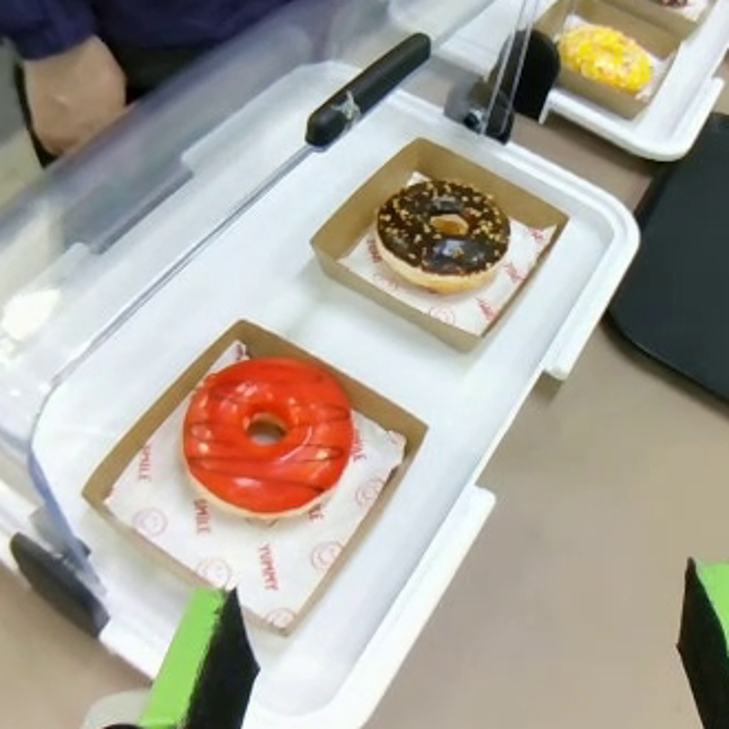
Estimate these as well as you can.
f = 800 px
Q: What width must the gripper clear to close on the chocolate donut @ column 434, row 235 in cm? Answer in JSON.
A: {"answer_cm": 8.9}
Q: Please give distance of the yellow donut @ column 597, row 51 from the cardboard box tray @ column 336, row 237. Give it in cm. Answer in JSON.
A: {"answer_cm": 35.2}
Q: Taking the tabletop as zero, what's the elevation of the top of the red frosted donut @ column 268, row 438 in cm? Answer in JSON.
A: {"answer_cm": 4.5}
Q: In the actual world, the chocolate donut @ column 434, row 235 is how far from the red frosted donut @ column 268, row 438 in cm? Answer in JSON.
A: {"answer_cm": 18.8}
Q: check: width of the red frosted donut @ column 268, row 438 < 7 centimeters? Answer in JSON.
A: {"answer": false}
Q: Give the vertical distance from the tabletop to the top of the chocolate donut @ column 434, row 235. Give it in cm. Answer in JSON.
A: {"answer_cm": 3.2}
